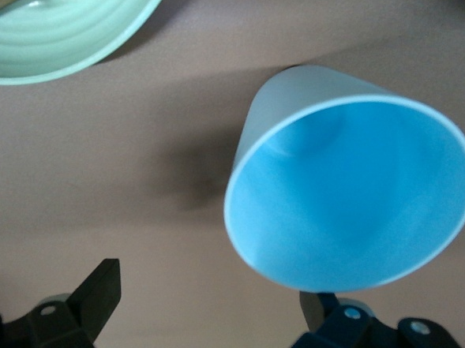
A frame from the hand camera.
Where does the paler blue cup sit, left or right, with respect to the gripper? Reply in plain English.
Pretty sure it's right.
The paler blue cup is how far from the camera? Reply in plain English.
That's 5.8 in.
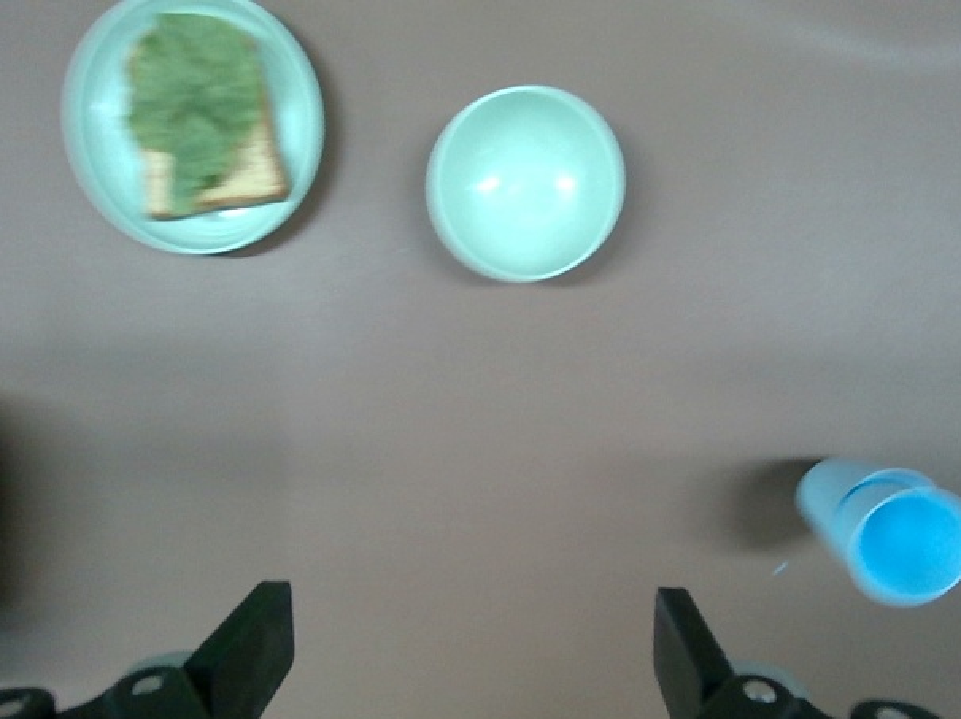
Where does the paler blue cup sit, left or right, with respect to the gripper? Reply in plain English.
Pretty sure it's right.
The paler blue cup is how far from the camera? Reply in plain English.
That's 17.3 in.
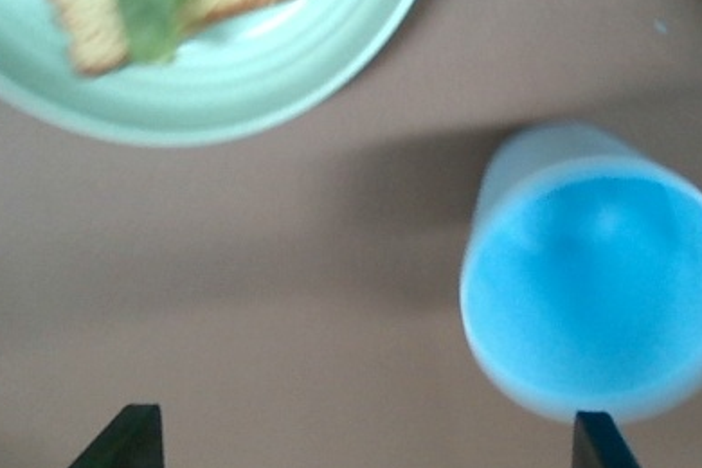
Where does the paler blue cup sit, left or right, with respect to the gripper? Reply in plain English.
Pretty sure it's right.
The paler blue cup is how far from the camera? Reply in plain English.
That's 10.2 in.
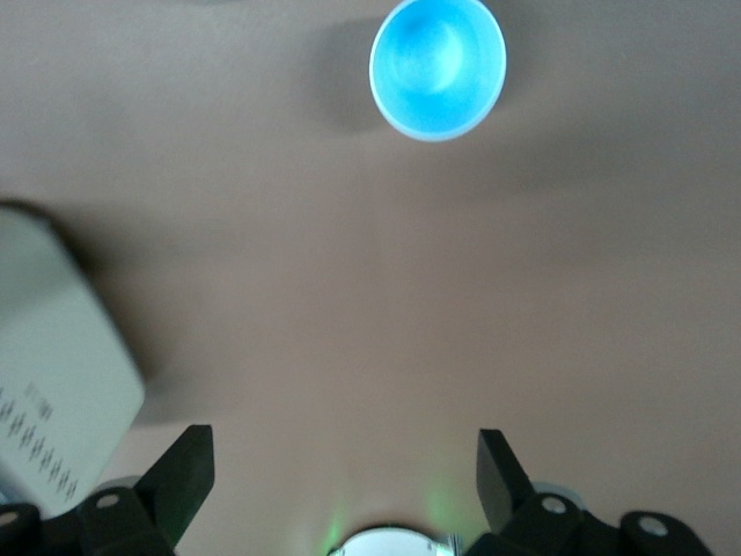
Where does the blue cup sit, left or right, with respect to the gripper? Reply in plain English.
Pretty sure it's right.
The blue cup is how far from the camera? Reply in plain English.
That's 12.6 in.
